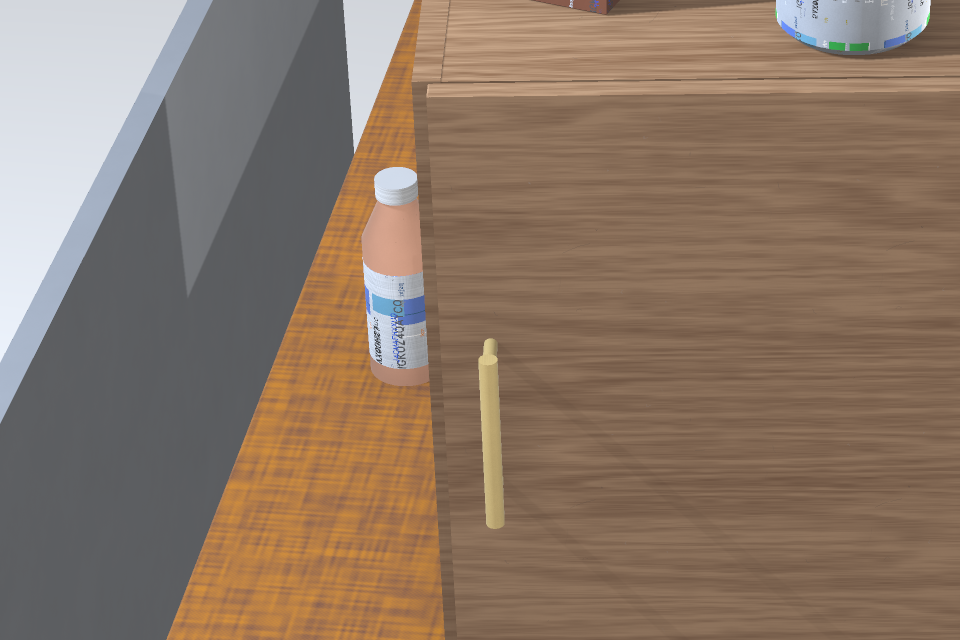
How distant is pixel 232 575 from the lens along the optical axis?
1975 millimetres

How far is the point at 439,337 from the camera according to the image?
5.714 feet

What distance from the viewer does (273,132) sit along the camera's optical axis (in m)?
2.586

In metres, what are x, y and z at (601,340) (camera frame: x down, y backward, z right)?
(0.012, -1.720, 0.069)

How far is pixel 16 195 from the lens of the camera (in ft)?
12.572

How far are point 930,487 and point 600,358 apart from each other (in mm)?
214

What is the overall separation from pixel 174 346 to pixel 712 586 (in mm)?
630

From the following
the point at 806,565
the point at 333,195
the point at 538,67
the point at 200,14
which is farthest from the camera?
the point at 333,195

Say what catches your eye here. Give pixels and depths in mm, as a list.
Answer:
- bottle (395,281): 2095 mm

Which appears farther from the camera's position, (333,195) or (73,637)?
(333,195)

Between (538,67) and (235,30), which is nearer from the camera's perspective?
(538,67)

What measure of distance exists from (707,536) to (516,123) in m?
0.305

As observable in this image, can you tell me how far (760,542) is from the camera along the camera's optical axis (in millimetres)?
1797

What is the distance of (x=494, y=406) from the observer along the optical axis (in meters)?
1.707

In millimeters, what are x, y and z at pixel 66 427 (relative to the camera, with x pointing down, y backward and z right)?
(73, -2038, -280)

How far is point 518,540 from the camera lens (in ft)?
5.920

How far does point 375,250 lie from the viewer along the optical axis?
82.21 inches

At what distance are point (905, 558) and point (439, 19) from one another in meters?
0.428
